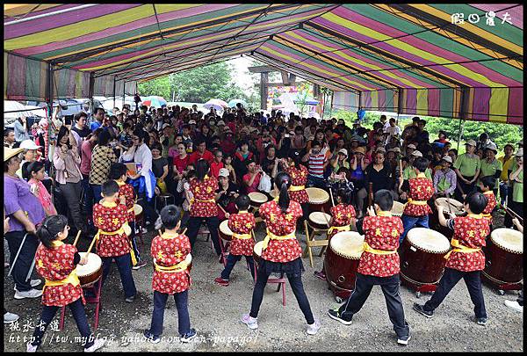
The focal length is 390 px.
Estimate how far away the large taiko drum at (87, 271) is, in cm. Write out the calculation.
Opposite edges: (84, 252), (84, 287)
Physical size ≈ 28.7 cm
Size in the image = 287 - 252 = 35 px
Distance = focal length * physical size / size in the image = 390 * 28.7 / 35 = 319.8 cm
